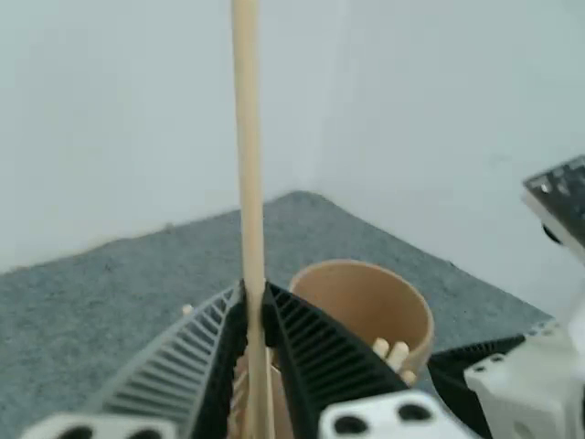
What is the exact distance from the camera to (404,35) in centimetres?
62.1

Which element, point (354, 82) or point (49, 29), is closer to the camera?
point (49, 29)

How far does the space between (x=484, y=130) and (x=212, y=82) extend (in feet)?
1.263

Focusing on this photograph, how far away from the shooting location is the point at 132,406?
0.079 metres

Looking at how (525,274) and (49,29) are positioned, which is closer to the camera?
(49,29)

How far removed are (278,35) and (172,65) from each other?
17.5 cm

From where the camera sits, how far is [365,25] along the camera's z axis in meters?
0.654

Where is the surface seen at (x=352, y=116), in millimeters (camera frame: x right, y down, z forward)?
(119, -169, 713)

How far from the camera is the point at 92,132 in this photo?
481 mm

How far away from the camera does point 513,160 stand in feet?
1.898

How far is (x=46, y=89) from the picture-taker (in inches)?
16.65

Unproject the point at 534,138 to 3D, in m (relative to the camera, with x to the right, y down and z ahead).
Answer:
(0.333, -0.102, 0.554)

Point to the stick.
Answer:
(245,137)

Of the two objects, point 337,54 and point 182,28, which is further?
point 337,54

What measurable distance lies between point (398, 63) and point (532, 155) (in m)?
0.232

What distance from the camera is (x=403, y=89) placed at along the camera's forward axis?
0.646 metres

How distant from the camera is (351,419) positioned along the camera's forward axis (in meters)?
0.073

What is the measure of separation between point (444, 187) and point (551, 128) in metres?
0.161
